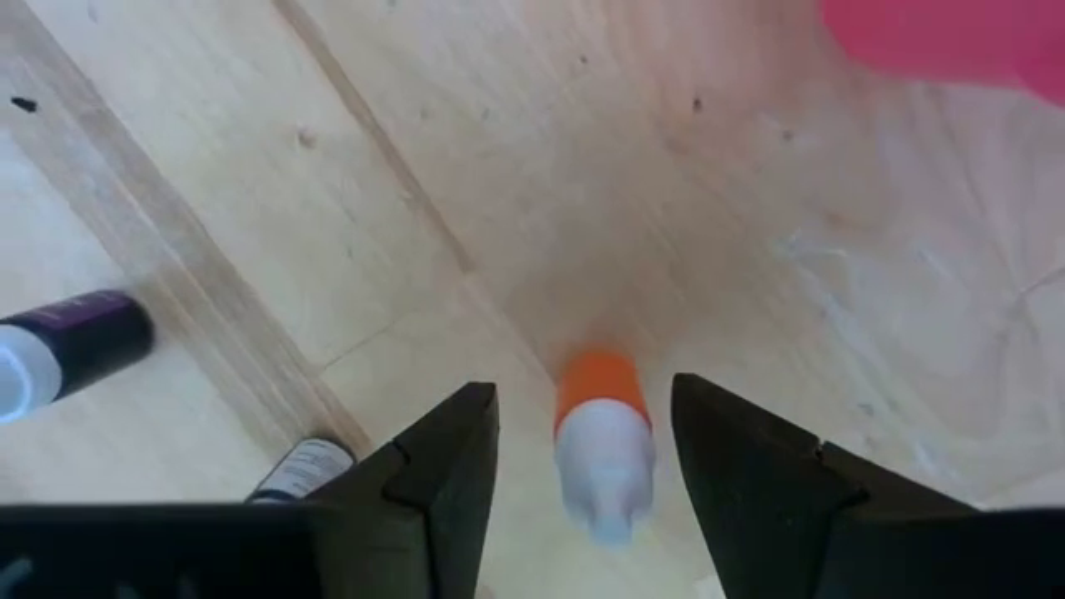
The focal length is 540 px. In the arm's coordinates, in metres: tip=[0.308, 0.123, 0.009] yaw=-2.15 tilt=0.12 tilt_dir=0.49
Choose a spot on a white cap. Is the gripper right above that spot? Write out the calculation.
White cap: at (601, 436)
Going straight down, the gripper lands at: (587, 393)
Gap right in the picture ≈ 0.003 m
Gap up in the picture ≈ 0.002 m
Picture right, in the arm's axes = (cos(yaw), sin(yaw)) = (cos(-2.15), sin(-2.15)) = (-0.547, -0.837)
Picture up, in the arm's axes = (-sin(yaw), cos(yaw)) = (0.837, -0.547)
Move = gap right · picture right + gap up · picture up = 0.003 · (-0.547, -0.837) + 0.002 · (0.837, -0.547) = (0.000, -0.004) m
Target = tip + move = (0.308, 0.123) + (0.000, -0.004) = (0.308, 0.119) m
Distance to move = √(0.000² + (-0.004)²) = 0.004 m
Lined up (within 0.02 m)? 0.004 < 0.02, so yes
